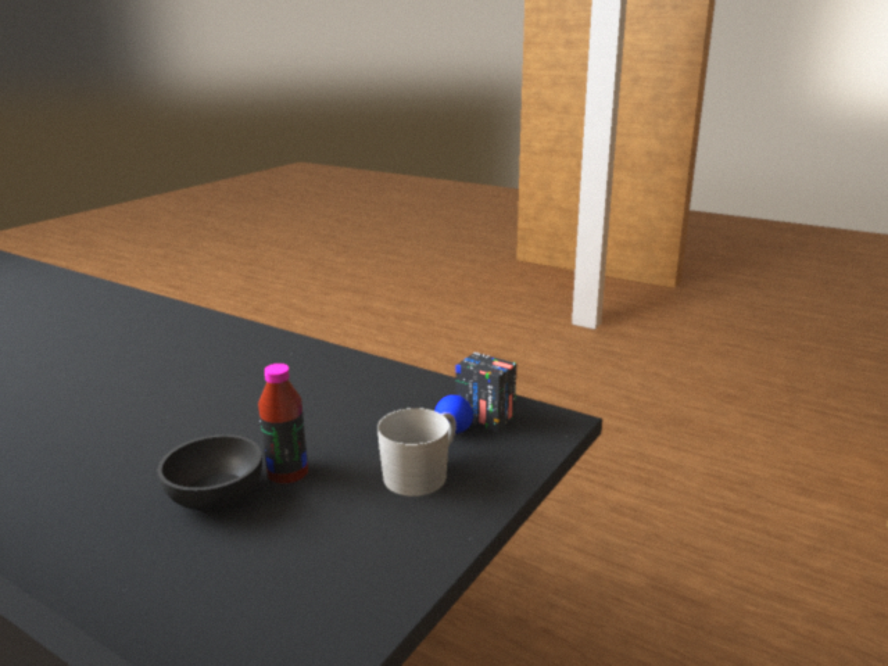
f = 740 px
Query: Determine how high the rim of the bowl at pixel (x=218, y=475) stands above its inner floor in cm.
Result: 4.5 cm
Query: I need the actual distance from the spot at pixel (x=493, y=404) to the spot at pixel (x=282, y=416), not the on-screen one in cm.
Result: 31.5 cm
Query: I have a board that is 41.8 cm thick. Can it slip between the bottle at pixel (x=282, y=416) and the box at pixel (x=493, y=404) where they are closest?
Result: no
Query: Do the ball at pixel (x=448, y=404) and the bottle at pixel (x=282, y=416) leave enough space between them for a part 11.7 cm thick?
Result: yes
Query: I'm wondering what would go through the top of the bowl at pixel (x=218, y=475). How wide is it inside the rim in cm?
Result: 11.8 cm
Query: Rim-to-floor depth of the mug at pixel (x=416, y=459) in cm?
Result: 7.6 cm
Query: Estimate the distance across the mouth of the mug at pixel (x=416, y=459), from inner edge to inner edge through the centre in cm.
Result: 9.1 cm
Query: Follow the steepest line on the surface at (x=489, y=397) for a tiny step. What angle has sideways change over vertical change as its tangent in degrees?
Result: 0°
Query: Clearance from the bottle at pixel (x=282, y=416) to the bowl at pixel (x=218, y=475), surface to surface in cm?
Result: 0.8 cm
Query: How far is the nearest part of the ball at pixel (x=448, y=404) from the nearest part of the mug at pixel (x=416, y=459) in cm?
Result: 2.8 cm
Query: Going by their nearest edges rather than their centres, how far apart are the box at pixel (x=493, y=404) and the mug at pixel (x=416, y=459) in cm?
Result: 7.9 cm
